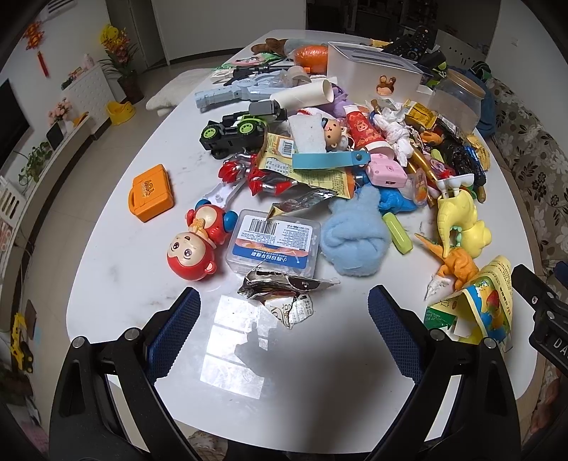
A string stretched from the spot at pixel (326, 336) to the spot at pixel (338, 324) would measure 1.7 cm.
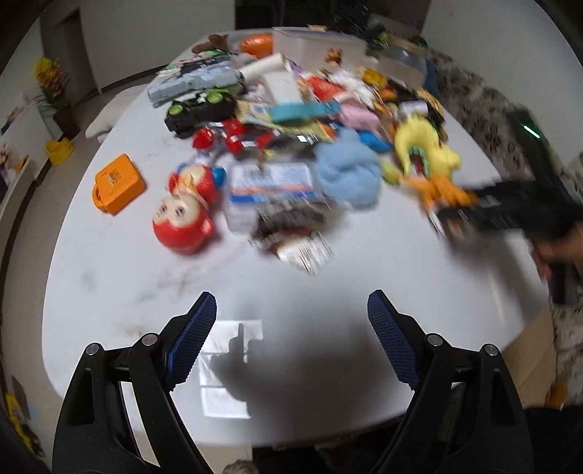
A string stretched from the spot at pixel (378, 315) to the spot at pixel (304, 54) would measure 46.3 cm.
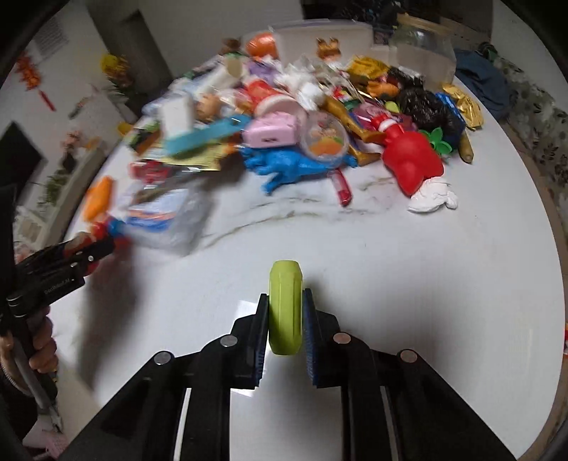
A string stretched from the spot at pixel (177, 230) to the spot at pixel (182, 371) would measure 13.7 cm.
